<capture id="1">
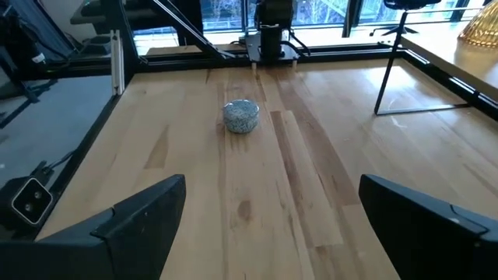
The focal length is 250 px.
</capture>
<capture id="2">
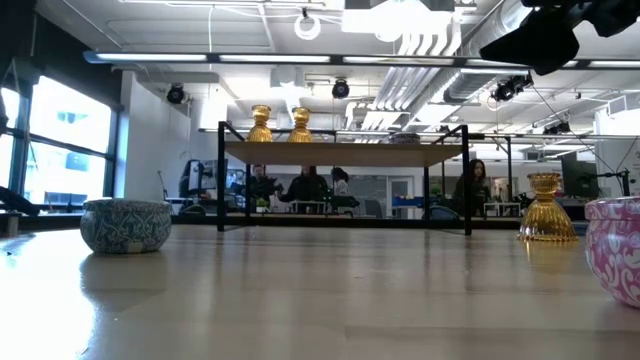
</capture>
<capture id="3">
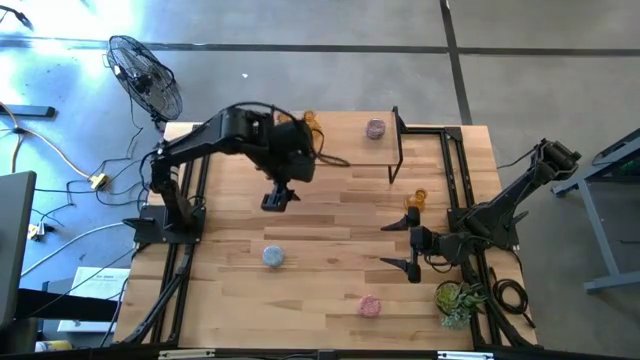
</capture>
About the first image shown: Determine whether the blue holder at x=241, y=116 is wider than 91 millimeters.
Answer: no
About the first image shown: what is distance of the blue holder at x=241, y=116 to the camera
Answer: roughly 421 millimeters
